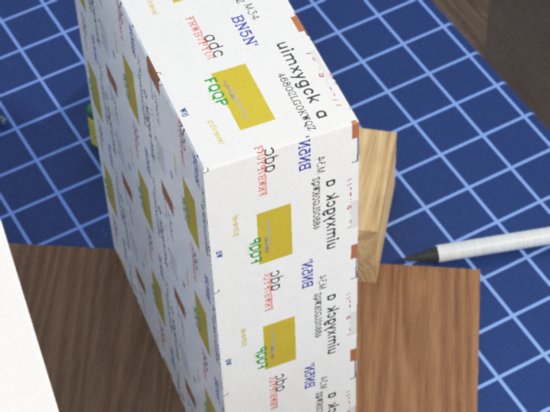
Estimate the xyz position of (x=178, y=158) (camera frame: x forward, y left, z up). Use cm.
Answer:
(62.8, 3.4, 1.7)

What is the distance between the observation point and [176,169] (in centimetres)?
63.8

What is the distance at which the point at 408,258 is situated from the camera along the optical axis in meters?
0.859

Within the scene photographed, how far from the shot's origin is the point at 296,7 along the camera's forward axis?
98.1 centimetres

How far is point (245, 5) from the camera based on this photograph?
64.0 cm

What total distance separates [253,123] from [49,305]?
0.919 feet

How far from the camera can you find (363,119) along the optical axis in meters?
0.927

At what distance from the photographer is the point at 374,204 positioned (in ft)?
2.741

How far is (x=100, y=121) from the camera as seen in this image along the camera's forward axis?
0.785 metres

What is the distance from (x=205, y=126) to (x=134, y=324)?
25.9cm

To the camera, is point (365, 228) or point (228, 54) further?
point (365, 228)

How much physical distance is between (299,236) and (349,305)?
0.056 metres

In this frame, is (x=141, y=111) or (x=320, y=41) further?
(x=320, y=41)

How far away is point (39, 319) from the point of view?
84.8 cm

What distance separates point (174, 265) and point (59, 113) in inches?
9.67

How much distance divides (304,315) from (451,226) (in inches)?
8.66

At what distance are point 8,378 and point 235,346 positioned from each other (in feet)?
0.976

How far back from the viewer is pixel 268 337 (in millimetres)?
678

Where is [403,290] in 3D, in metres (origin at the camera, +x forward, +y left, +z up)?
(0.853, -0.062, -0.041)

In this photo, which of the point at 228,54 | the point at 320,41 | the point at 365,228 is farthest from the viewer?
the point at 320,41

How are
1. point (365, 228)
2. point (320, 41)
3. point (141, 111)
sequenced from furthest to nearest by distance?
point (320, 41)
point (365, 228)
point (141, 111)

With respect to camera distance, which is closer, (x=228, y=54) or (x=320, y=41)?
(x=228, y=54)

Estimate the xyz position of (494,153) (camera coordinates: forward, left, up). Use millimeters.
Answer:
(909, -113, 27)
